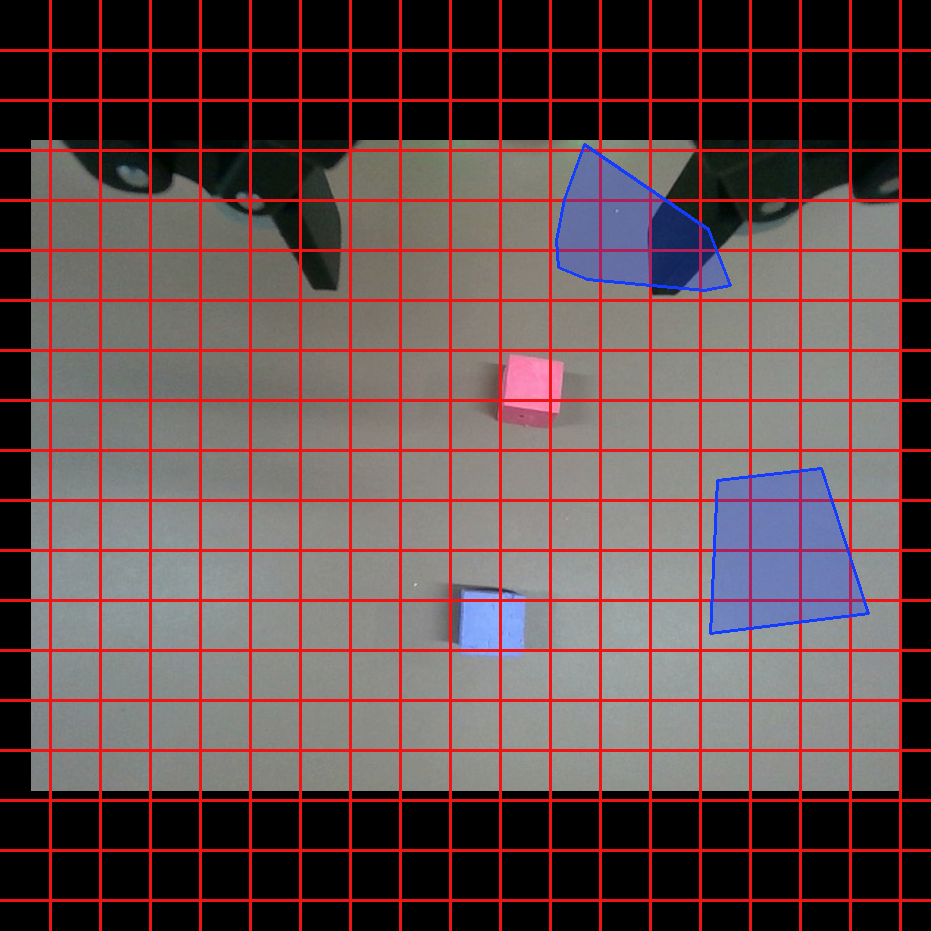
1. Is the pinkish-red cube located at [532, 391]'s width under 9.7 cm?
yes
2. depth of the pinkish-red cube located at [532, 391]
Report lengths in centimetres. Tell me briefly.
55.9 cm from the camera.
